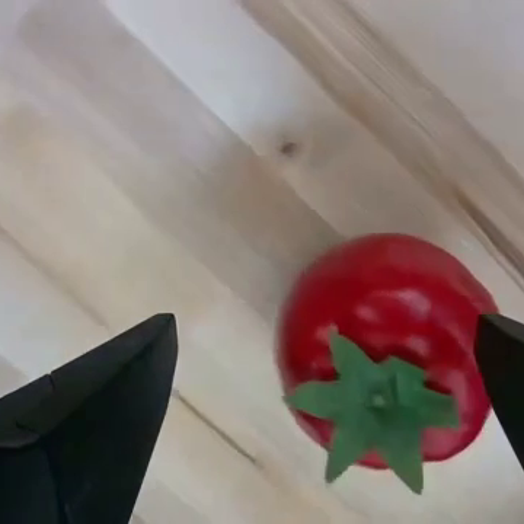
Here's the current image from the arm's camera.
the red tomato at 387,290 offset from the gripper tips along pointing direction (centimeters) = 2.1
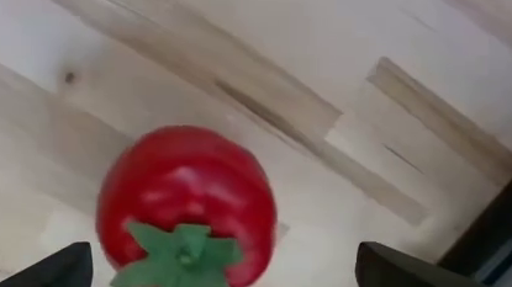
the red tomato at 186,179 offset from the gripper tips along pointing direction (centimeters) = 2.9
